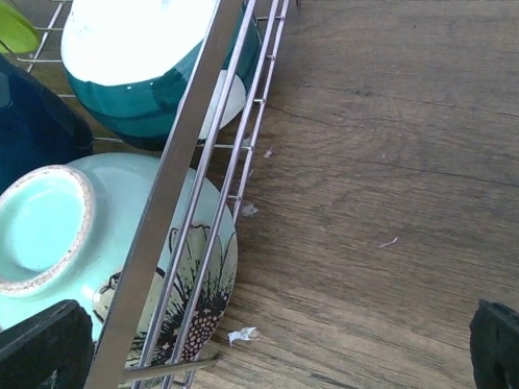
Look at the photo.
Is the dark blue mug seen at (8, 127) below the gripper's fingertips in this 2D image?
no

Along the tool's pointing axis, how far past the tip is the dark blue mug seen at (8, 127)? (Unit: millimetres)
120

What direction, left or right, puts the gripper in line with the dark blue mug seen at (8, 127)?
left

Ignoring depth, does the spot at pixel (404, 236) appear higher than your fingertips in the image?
yes

